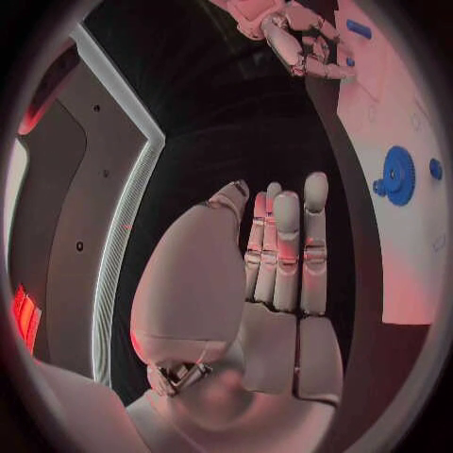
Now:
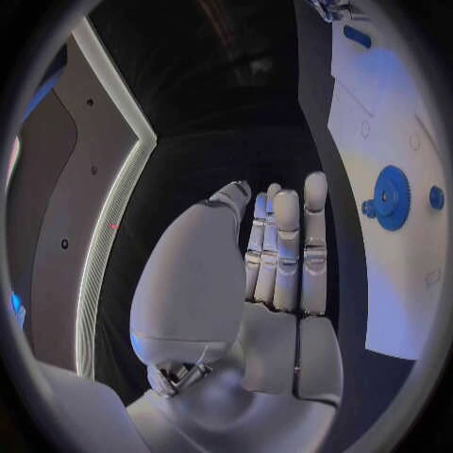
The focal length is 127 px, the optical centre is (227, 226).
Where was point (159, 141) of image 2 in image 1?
[167, 140]
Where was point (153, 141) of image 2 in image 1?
[161, 140]
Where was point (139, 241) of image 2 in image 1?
[153, 239]
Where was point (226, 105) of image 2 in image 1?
[233, 99]
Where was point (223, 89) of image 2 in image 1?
[228, 83]
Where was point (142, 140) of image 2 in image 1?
[150, 140]
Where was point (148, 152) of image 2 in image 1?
[157, 152]
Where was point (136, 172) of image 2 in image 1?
[146, 172]
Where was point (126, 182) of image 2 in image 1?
[138, 183]
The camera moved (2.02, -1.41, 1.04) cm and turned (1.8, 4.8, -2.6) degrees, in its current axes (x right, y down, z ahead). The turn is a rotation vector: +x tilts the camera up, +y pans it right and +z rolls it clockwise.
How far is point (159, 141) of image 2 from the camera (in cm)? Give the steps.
In image 1: (167, 140)
Lens distortion: too large to triangulate
Depth by eye ≈ 138.7 cm
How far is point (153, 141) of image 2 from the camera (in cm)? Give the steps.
In image 1: (161, 140)
Lens distortion: too large to triangulate
Depth by eye ≈ 134.5 cm
